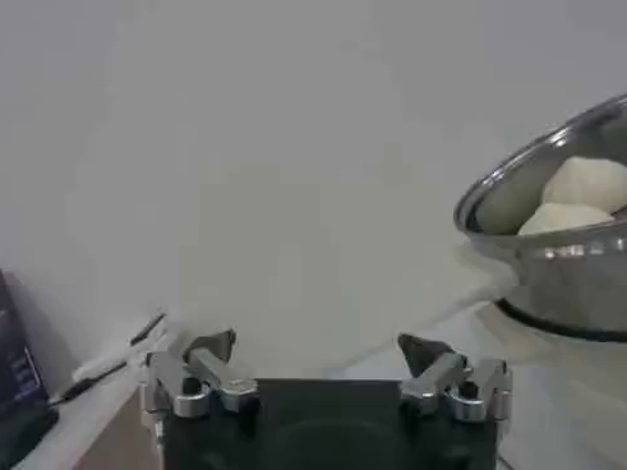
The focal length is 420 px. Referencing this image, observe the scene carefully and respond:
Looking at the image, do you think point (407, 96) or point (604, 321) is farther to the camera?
point (407, 96)

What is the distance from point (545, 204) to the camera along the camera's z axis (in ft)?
1.098

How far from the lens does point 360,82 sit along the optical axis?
24.30 inches

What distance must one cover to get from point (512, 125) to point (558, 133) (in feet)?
0.617

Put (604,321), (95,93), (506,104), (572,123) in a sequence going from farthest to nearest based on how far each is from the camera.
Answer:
(95,93)
(506,104)
(572,123)
(604,321)

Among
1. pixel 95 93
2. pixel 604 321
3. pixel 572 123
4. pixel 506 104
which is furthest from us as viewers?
pixel 95 93

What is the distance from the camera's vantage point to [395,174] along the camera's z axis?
64.5cm

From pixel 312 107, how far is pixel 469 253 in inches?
15.15

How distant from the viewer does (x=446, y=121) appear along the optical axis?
2.027ft

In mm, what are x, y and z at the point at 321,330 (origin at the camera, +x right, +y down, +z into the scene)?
(12, 161, 714)

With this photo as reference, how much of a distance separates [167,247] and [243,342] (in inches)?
8.26

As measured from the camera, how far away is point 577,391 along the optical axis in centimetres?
31.0

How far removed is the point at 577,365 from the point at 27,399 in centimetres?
79.7

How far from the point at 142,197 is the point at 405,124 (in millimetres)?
435

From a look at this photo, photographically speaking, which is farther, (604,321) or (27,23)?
(27,23)

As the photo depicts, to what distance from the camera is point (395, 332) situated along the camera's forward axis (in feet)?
2.311

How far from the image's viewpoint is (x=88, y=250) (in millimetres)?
711

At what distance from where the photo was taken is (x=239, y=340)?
729 millimetres

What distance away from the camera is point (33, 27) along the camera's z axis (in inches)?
25.23

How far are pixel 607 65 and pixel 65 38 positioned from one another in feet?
2.581

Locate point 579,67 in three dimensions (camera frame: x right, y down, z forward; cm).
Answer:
(35.7, -22.6, 57.7)

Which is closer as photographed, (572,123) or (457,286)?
(572,123)

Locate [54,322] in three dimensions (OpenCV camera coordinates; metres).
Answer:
(-0.469, 0.158, 0.739)
